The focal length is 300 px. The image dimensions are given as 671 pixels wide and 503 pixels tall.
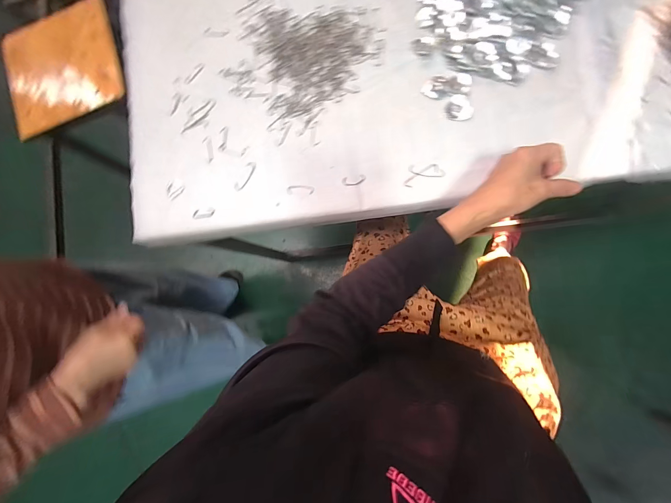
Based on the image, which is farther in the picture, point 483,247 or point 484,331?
point 483,247

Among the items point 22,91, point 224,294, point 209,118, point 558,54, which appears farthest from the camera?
point 224,294

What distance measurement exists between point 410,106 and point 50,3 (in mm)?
1584

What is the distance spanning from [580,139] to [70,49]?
42.79 inches

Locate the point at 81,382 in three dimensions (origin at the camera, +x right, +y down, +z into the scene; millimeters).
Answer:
(-331, 170, 390)

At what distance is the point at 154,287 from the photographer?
798 mm

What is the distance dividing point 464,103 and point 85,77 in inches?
35.71

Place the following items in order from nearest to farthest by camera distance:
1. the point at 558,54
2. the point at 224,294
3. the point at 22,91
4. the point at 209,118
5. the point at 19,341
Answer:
the point at 19,341 → the point at 558,54 → the point at 209,118 → the point at 22,91 → the point at 224,294

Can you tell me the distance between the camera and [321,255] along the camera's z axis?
130.8cm

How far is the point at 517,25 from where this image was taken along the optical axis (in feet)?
1.424

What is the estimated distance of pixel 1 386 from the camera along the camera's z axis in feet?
1.158

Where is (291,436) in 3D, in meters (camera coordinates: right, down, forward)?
(-0.022, 0.092, 0.148)

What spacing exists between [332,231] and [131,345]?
95.7cm

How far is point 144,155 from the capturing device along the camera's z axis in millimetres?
512

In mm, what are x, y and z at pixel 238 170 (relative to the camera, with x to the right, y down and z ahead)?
(-159, -133, 492)

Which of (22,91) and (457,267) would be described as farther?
(457,267)

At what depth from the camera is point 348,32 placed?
1.585ft

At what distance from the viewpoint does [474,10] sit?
44.5cm

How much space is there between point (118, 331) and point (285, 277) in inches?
33.06

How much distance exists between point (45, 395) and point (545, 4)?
0.849 m

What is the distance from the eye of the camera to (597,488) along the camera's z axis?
1248mm

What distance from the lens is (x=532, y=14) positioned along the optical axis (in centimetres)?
43.2
